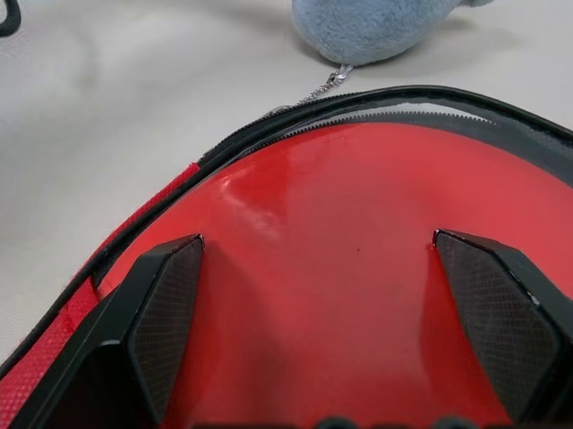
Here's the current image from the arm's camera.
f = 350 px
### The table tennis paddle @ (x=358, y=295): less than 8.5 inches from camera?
yes

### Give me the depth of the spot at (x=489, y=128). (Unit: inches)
5.1

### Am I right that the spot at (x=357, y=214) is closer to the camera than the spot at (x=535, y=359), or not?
no

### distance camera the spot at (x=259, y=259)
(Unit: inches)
4.1

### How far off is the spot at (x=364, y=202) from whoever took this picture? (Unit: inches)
4.4

